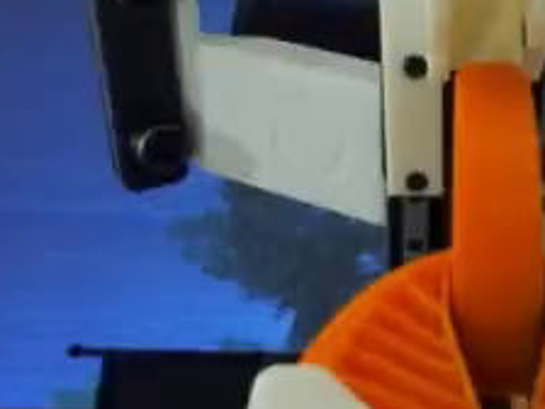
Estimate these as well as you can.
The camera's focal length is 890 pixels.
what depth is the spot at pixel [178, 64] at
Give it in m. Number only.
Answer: 0.36
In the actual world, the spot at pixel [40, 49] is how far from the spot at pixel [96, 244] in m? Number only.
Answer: 0.67
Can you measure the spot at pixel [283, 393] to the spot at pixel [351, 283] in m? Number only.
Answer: 2.42
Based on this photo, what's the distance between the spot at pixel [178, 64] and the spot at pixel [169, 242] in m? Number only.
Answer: 2.36
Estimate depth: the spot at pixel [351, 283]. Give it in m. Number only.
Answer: 2.56
